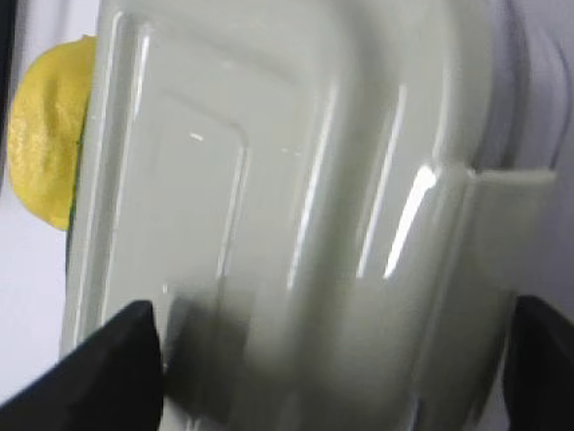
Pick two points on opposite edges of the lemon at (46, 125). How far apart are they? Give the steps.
Real size ≈ 5.5 cm
Endpoints: (33, 213), (59, 44)
Size in the image = √((59 - 33)² + (213 - 44)²) = 171 px
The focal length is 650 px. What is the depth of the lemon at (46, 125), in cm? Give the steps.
Distance = focal length · real size / size in the image = 650 · 5.5 / 171 = 20.9 cm
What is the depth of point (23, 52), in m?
0.327
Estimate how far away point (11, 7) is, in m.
0.331
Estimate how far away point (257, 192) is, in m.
0.095
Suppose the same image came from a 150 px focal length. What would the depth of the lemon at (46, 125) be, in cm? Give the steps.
Distance = focal length · real size / size in the image = 150 · 5.5 / 171 = 4.8 cm
